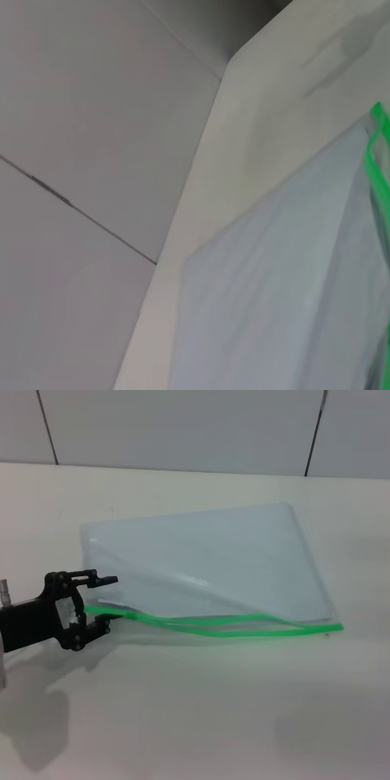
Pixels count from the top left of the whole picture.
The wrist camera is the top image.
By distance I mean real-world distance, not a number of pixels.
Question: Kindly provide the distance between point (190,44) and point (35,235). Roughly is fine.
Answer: About 0.46 m

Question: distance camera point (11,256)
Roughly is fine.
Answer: About 0.47 m

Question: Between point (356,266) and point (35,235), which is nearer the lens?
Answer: Point (356,266)

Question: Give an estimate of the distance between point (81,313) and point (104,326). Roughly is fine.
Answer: About 0.03 m

